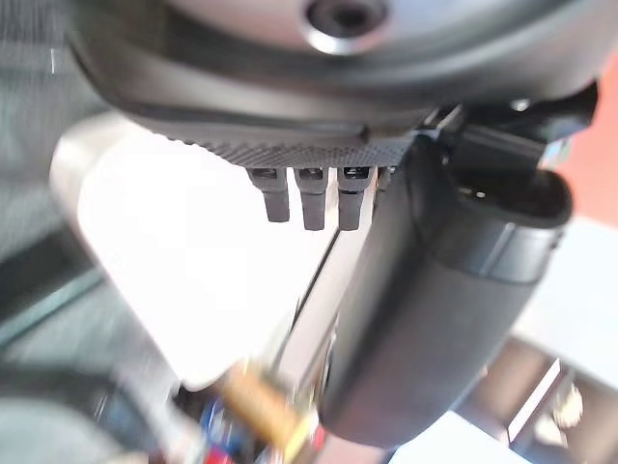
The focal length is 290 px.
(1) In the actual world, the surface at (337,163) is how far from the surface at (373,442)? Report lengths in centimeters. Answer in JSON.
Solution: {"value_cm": 8.7}
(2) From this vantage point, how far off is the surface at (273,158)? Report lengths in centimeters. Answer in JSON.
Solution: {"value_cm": 8.9}
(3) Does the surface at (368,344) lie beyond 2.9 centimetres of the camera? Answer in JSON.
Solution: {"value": true}
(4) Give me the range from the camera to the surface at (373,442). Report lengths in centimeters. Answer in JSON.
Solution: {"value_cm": 9.2}
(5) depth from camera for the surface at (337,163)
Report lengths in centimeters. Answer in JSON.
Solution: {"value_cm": 8.9}
